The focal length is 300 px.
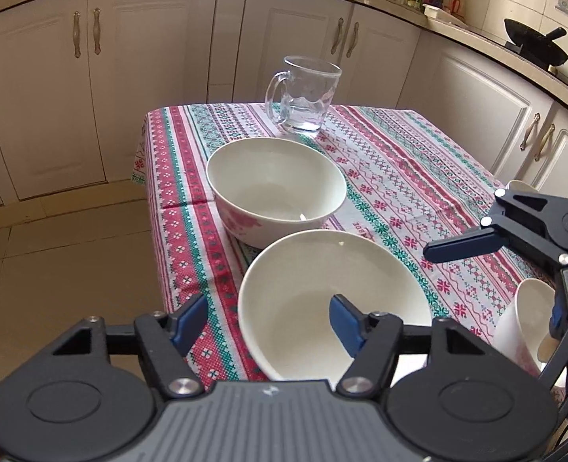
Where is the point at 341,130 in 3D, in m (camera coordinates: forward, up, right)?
(0.430, 0.154, 0.089)

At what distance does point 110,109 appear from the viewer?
2.418 ft

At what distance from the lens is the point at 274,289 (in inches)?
6.83

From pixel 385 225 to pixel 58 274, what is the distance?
94.7 cm

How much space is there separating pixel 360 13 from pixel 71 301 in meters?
1.337

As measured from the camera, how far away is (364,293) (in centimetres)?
19.3

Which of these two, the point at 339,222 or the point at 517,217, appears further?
the point at 339,222

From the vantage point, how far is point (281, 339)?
172 millimetres

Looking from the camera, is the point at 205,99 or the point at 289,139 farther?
the point at 205,99

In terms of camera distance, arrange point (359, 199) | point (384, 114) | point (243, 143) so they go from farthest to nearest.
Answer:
point (384, 114)
point (359, 199)
point (243, 143)

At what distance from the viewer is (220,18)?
0.684 metres

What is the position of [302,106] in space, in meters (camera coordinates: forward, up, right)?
(0.365, 0.163, 0.026)

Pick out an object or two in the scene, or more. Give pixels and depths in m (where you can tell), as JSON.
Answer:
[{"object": "smaller white bowl", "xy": [523, 328]}, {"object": "patterned tablecloth", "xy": [392, 170], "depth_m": 0.372}, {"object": "glass mug", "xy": [305, 98]}]

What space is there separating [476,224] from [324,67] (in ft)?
0.979

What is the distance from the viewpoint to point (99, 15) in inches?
20.22

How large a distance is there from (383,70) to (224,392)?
1.264m

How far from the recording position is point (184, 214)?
0.250 m

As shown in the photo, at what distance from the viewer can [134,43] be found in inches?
24.73
